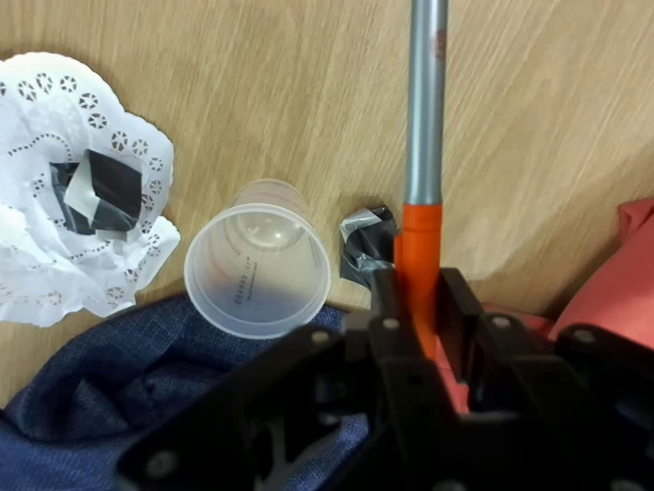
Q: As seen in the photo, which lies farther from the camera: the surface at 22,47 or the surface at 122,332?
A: the surface at 122,332
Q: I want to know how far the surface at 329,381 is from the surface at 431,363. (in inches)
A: around 1.1 inches
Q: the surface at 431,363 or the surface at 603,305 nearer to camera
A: the surface at 431,363
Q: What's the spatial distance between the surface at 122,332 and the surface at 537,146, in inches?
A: around 15.2 inches
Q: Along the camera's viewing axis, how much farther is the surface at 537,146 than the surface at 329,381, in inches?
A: around 11.5 inches
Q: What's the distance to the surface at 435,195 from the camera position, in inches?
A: around 6.2 inches
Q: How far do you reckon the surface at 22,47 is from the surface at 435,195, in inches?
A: around 13.9 inches
